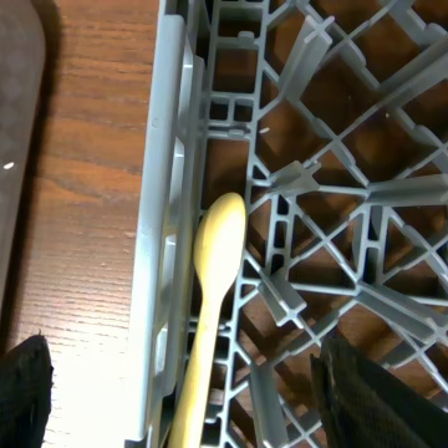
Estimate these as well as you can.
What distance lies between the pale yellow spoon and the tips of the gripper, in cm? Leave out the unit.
12.1

